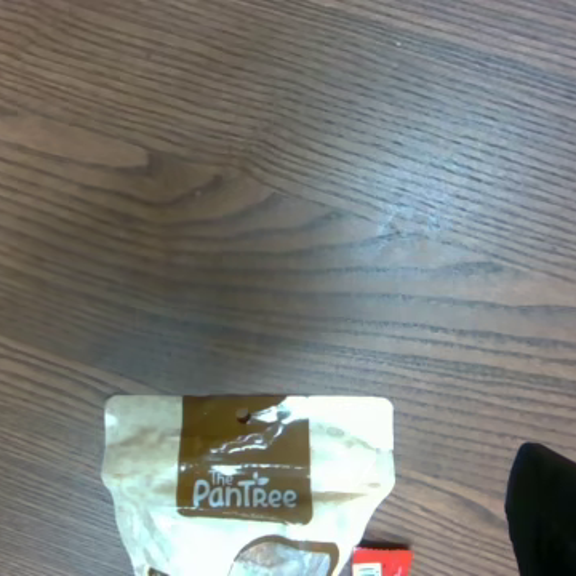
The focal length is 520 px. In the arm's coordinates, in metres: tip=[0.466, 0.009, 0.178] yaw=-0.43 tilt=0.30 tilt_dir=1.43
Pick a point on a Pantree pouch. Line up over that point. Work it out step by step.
Pantree pouch: at (248, 477)
Where the gripper would land: (253, 296)
Offset right in the picture ~ 0.000 m
Offset up in the picture ~ -0.093 m
Picture right, in the arm's axes = (cos(yaw), sin(yaw)) = (cos(-0.43), sin(-0.43)) = (0.909, -0.417)
Picture up, in the arm's axes = (-sin(yaw), cos(yaw)) = (0.417, 0.909)
Move = offset right * picture right + offset up * picture up = 0.000 * (0.909, -0.417) + (-0.093) * (0.417, 0.909) = (-0.039, -0.085) m
New position = tip + move = (0.466, 0.009) + (-0.039, -0.085) = (0.427, -0.076) m
Length of the move = sqrt((-0.039)**2 + (-0.085)**2) = 0.094 m
Lined up before moving (within 0.02 m)? 0.094 >= 0.02, so no
